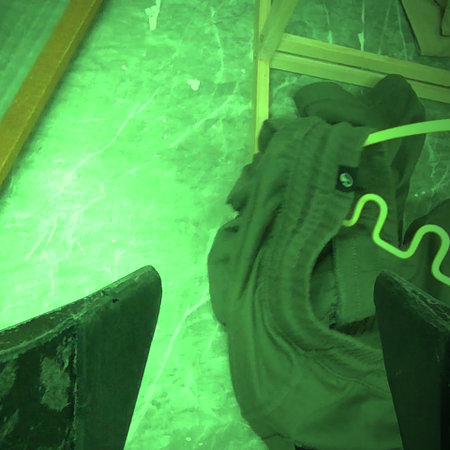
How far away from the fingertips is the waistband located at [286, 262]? Approx. 136 mm
